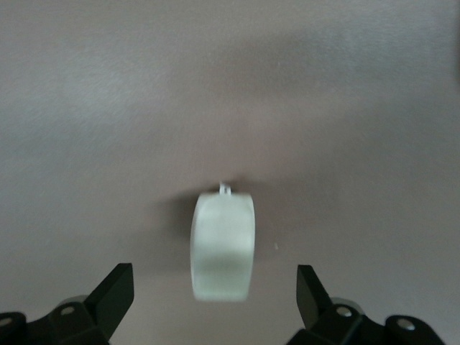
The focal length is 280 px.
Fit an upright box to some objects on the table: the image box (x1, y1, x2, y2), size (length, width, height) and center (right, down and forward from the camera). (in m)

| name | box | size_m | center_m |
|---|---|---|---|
| white tape dispenser | [190, 184, 255, 301] | [0.064, 0.036, 0.040] | [-0.005, 0.042, 0.177] |

